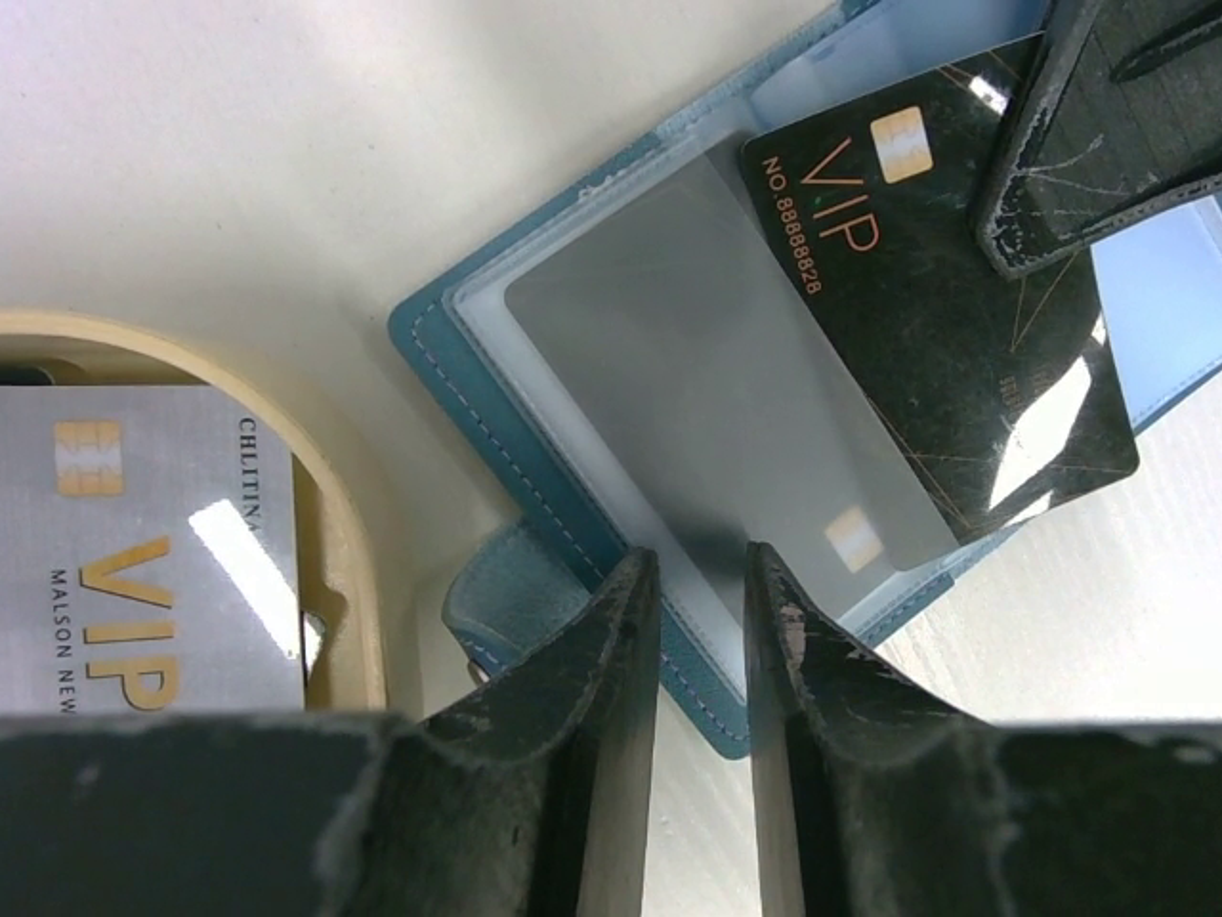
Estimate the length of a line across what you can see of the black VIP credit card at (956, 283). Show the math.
Actual size ≈ 8.3 cm
Opposite edges: (883, 91), (1043, 510)
Apparent size = sqrt((1043 - 883)^2 + (510 - 91)^2) = 449 px
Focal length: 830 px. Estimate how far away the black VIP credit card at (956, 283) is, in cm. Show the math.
Distance from the camera = focal length * actual size / apparent size = 830 * 8.3 / 449 = 15.3 cm
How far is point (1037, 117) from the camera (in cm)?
12.8
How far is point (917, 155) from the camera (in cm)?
14.4
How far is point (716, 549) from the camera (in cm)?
14.9
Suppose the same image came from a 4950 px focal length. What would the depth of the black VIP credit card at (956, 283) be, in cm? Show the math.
Distance from the camera = focal length * actual size / apparent size = 4950 * 8.3 / 449 = 91.5 cm
